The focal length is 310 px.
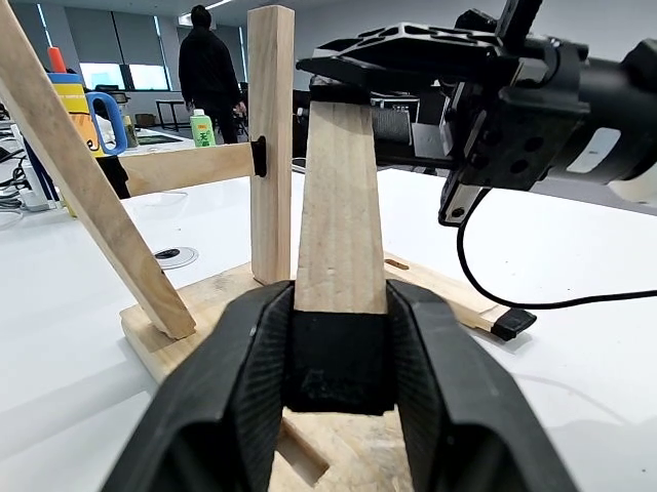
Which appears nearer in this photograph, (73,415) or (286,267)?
(73,415)

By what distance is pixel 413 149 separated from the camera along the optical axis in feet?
0.483

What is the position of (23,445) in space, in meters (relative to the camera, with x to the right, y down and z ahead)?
(-0.182, 0.104, 0.176)

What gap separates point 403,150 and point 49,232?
0.556 m

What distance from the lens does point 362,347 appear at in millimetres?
84

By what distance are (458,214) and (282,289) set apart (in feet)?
0.407

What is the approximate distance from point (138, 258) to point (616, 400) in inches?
12.65

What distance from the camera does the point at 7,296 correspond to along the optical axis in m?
0.310

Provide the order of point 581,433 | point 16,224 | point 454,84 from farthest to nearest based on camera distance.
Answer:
point 16,224 → point 581,433 → point 454,84

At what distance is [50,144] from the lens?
0.495 ft

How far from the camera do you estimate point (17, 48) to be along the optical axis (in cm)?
13.3

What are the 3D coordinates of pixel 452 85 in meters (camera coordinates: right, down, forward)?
(0.055, -0.086, 0.146)

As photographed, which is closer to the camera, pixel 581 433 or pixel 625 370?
pixel 581 433

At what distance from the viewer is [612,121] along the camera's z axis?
0.389 feet

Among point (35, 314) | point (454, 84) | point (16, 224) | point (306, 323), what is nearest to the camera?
point (306, 323)

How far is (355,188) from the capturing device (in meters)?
0.122

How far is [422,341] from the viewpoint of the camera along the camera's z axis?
0.064 metres

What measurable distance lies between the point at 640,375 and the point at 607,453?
8.8 centimetres

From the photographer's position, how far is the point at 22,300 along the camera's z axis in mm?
305

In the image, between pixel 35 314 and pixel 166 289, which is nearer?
pixel 166 289

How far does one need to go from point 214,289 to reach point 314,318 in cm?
21.4

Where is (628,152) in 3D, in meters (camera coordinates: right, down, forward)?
(0.119, -0.047, 0.125)

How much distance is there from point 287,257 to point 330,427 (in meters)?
0.152
